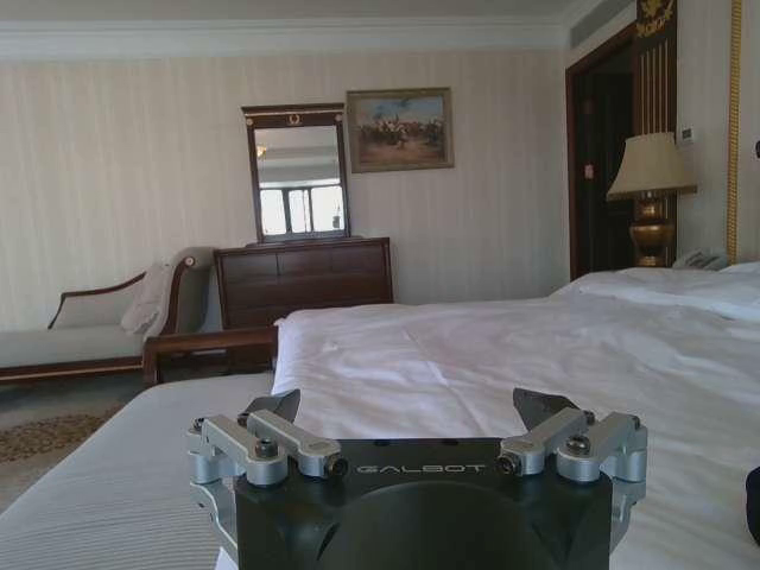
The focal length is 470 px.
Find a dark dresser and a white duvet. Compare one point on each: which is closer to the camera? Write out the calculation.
Dark dresser: pixel (267, 279), depth ≈ 308.3 cm
White duvet: pixel (637, 341), depth ≈ 93.4 cm
Compare the depths: 93.4 < 308.3
Answer: white duvet
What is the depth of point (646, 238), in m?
2.54
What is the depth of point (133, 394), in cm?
288.1
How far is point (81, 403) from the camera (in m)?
2.78
